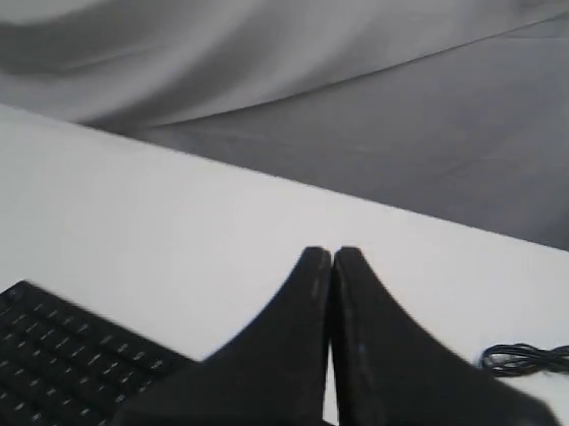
I need the approach-axis distance from the fingertips to the coil at (x=544, y=356).
=> 26.8 cm
The keyboard at (x=61, y=362): still ahead of the fingertips after they advance 12 cm in the direction they face?
=> Yes
Should the TCP slide left or right to align with the keyboard at (x=61, y=362)?
=> Left
Say whether the coil at (x=544, y=356) is left of the gripper.
=> No
vertical offset, wrist-cam image, gripper line to the coil at (x=544, y=356)
=> Down 24.6 cm
vertical gripper-frame offset to the keyboard at (x=61, y=362)?
=> Down 21.7 cm
